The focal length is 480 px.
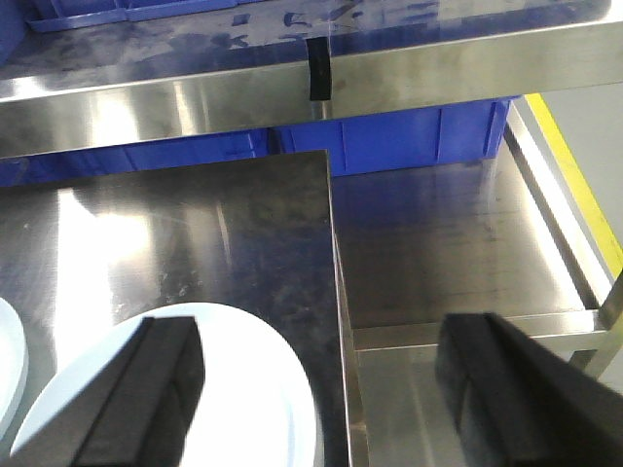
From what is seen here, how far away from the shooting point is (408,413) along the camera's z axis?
1127 millimetres

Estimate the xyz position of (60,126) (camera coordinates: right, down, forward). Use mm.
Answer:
(-224, -80, 436)

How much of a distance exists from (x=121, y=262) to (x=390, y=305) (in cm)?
53.4

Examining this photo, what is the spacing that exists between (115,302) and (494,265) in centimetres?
68.2

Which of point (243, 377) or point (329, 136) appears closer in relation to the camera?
point (243, 377)

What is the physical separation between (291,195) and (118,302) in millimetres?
171

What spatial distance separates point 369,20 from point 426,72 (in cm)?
8.5

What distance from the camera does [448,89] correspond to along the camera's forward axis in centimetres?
41.2

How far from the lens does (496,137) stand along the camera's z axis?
102.0 cm

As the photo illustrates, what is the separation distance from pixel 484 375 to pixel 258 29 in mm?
454

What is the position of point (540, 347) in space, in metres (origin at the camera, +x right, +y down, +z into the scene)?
(0.044, 0.025, 0.093)

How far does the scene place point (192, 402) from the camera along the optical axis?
10.3 cm

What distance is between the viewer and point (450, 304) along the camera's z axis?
0.826m

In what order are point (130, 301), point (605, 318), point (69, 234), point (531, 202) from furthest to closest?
point (531, 202)
point (605, 318)
point (69, 234)
point (130, 301)

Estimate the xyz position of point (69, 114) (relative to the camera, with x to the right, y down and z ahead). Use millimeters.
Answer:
(-212, -90, 426)

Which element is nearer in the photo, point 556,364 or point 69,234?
point 556,364

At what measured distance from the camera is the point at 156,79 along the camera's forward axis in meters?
0.408

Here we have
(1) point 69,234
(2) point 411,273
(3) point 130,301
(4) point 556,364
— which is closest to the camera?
(4) point 556,364

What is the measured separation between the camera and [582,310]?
76.4cm

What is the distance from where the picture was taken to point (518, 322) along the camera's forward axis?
2.532 feet

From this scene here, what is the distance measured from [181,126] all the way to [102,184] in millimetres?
119

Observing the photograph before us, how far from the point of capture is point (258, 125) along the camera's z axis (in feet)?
1.443

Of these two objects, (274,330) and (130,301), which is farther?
(130,301)
